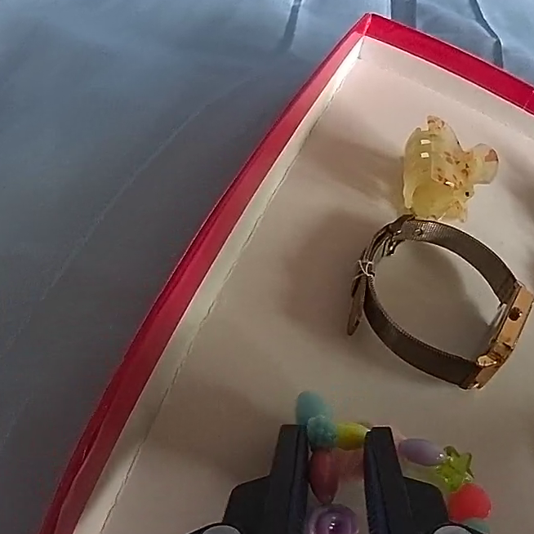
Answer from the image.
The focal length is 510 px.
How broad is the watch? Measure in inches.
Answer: 2.1 inches
